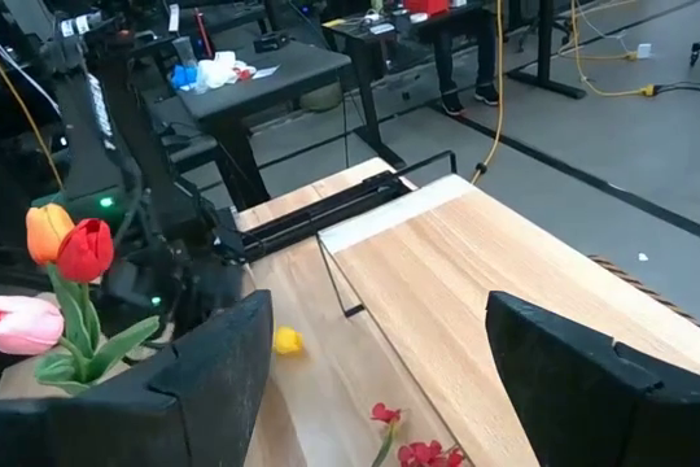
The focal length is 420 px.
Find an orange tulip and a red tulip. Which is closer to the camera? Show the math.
Orange tulip: at (48, 219), depth ≈ 30.1 cm
Red tulip: at (86, 248), depth ≈ 27.3 cm
Compare the depths: 27.3 < 30.1
Answer: red tulip
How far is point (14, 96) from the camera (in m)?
3.050
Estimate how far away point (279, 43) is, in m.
1.494
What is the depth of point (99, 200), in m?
0.424
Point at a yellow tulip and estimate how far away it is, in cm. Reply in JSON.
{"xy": [288, 345], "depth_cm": 56.0}
